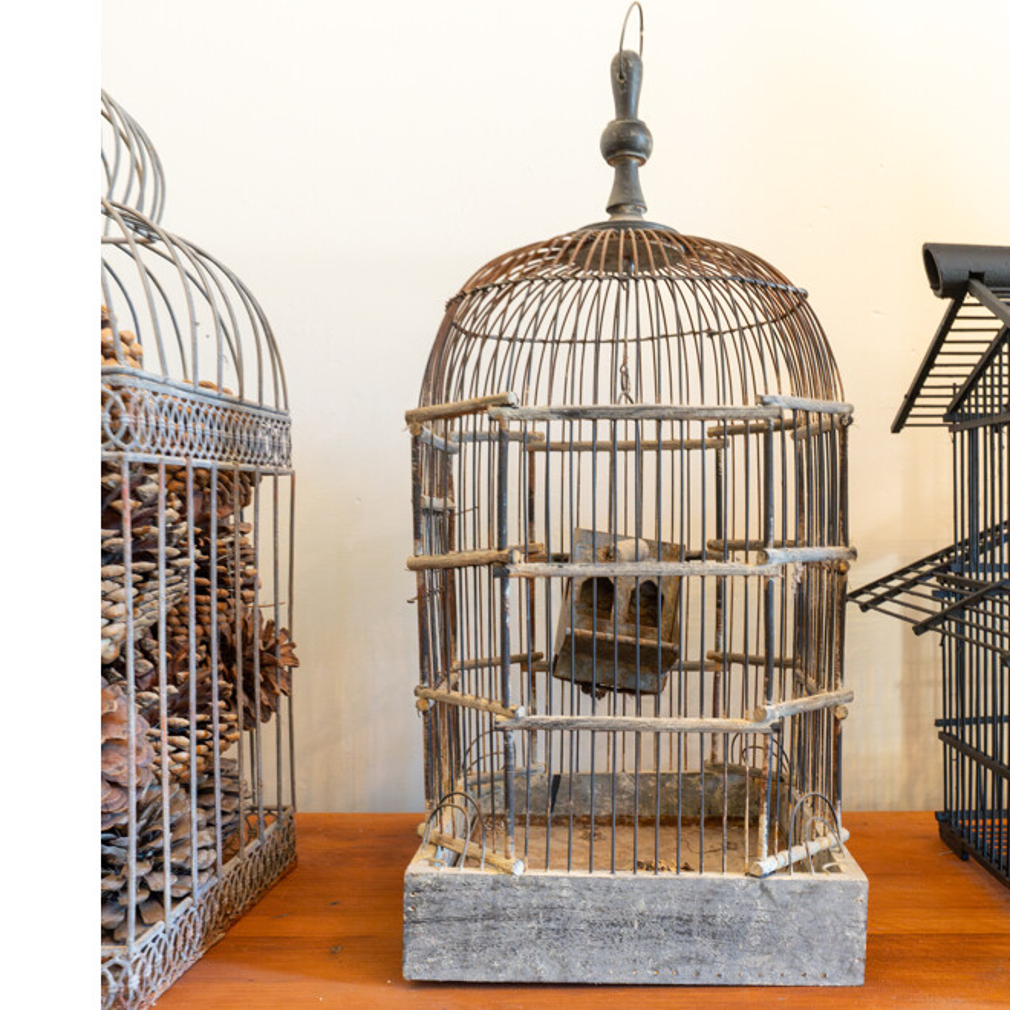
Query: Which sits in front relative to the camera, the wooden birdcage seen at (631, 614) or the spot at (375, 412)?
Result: Looking at the wooden birdcage seen at (631, 614) and the spot at (375, 412), what sits nearer the lens is the wooden birdcage seen at (631, 614).
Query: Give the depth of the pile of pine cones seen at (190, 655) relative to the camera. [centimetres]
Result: In camera coordinates, the pile of pine cones seen at (190, 655) has a depth of 66.9 cm.
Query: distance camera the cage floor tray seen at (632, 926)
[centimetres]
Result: The camera is separated from the cage floor tray seen at (632, 926) by 63.9 cm.
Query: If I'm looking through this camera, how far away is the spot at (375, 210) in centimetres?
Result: The spot at (375, 210) appears at a camera distance of 92.6 cm.
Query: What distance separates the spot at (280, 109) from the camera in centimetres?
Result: The camera depth at the spot at (280, 109) is 92.2 cm.
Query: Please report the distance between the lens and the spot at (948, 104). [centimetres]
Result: The camera depth at the spot at (948, 104) is 93.1 cm.
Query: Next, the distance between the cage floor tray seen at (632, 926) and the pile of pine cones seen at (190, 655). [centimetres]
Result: The direct distance between the cage floor tray seen at (632, 926) and the pile of pine cones seen at (190, 655) works out to 30.3 cm.
